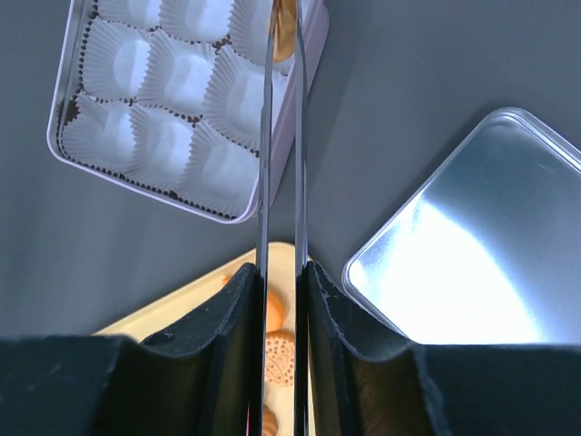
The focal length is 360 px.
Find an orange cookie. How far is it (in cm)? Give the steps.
Position in the image: (279, 365)
Opposite edges: (278, 386), (280, 331)
Size in pixels = sqrt((280 - 278)**2 + (386 - 331)**2) = 55 px
Physical size ~ 5.0 cm
Distance from the camera = focal length * physical size / size in pixels = 360 * 5.0 / 55 = 32.7 cm
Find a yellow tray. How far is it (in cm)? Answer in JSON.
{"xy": [170, 308], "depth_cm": 33.8}
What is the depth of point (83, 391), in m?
0.03
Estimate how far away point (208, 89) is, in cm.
26.9
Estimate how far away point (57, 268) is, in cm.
36.3
